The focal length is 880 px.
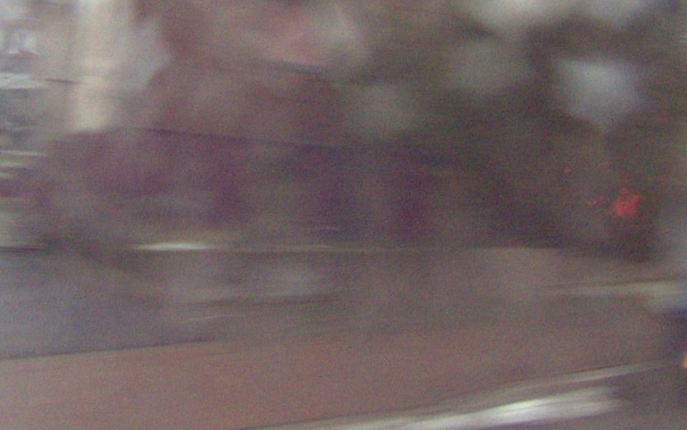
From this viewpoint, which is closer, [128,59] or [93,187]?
[93,187]

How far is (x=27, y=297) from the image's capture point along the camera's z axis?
7.44 meters

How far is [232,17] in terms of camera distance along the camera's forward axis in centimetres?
1046

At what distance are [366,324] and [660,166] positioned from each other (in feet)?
16.0

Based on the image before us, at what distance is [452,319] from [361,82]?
9.24 ft

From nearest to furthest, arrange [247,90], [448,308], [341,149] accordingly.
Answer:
1. [448,308]
2. [341,149]
3. [247,90]

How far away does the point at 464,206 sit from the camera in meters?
9.76

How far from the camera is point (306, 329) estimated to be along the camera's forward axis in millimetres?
7508

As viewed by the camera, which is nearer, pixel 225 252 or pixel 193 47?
pixel 225 252

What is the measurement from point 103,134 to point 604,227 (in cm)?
597

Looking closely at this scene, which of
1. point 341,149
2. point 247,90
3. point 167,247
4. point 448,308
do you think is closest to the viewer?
point 167,247

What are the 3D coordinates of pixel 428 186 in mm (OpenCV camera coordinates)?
(873, -295, 9505)

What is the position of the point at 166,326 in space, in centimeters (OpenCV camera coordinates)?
(-146, 88, 711)

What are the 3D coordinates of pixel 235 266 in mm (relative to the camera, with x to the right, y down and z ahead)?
(-1014, 460, 8082)

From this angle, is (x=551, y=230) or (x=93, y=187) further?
(x=551, y=230)

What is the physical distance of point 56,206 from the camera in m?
9.14

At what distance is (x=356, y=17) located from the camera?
9.43 metres

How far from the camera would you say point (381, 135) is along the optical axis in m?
9.55

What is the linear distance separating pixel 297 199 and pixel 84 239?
3038 millimetres

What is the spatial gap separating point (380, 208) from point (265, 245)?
1.59 meters

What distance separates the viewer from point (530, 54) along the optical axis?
9775 mm

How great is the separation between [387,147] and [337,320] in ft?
7.43

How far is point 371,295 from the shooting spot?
8.97 meters
